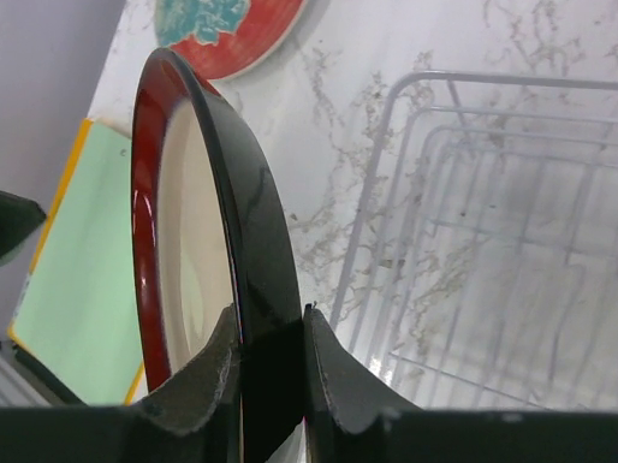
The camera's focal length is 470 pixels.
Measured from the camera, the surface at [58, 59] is 0.629m away.
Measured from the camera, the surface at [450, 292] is 0.381m away.
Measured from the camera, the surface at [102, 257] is 0.563m away.
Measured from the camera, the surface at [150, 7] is 0.602m away.
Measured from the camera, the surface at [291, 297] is 0.126m away.
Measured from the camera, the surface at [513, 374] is 0.351m away.
